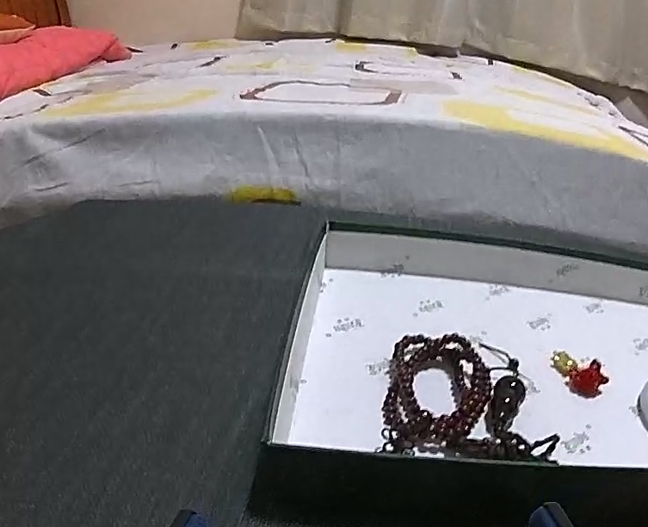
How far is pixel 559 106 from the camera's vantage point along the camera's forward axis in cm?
85.8

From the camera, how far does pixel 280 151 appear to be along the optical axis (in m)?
0.57

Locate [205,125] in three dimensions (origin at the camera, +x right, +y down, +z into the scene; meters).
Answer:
(-0.136, -0.162, 0.584)

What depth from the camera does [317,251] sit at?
0.33 m

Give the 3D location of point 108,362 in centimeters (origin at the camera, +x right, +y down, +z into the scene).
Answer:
(-12.4, 5.1, 28.1)

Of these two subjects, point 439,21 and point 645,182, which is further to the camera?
point 439,21

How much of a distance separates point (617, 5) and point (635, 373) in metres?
1.81

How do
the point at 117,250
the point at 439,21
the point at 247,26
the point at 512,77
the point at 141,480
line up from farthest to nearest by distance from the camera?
the point at 247,26, the point at 439,21, the point at 512,77, the point at 117,250, the point at 141,480

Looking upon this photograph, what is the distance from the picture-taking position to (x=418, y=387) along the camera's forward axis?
261mm

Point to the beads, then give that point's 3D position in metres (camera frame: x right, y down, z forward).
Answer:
(437, 392), at (0.058, 0.065, 0.258)

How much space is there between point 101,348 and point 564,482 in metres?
0.26

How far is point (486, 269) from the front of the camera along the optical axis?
1.183 ft

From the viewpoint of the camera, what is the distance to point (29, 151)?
0.61 m

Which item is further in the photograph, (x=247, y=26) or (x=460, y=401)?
(x=247, y=26)

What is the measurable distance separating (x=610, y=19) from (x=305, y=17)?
107.4cm

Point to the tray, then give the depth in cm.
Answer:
(536, 486), 17.4 cm

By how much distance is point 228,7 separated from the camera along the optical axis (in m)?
1.84

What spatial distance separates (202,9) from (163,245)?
1.76 m

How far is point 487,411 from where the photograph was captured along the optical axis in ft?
0.80
